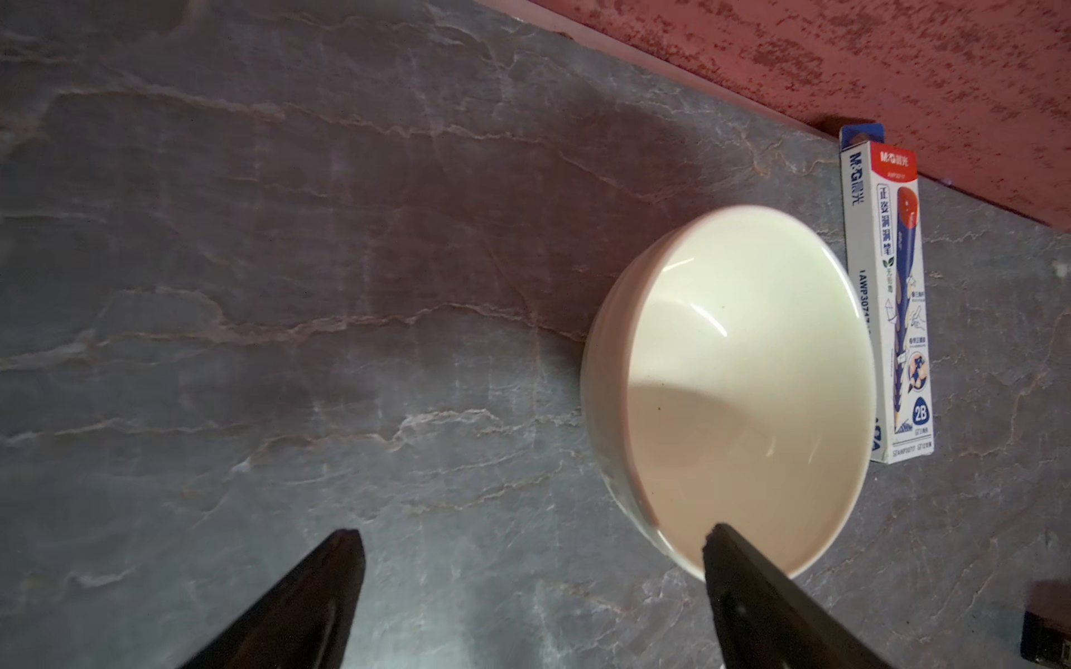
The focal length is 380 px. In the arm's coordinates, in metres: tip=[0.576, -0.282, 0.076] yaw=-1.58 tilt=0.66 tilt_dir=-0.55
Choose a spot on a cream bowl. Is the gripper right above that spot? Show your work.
Cream bowl: pixel (747, 381)
Going straight down, the gripper lands at: (477, 479)
Offset right in the image ≈ 0.115 m
Offset up in the image ≈ 0.035 m
Image right, in the arm's axes = (cos(yaw), sin(yaw)) = (cos(-1.58), sin(-1.58)) = (-0.009, -1.000)
Image up, in the arm's axes = (-sin(yaw), cos(yaw)) = (1.000, -0.009)
Move = offset right · image right + offset up · image up = 0.115 · (-0.009, -1.000) + 0.035 · (1.000, -0.009) = (0.034, -0.115) m
New position = tip + move = (0.576, -0.282) + (0.034, -0.115) = (0.610, -0.397) m
Distance to move = √(0.034² + (-0.115)²) = 0.120 m
Lined up (within 0.02 m)? 0.120 ≥ 0.02, so no
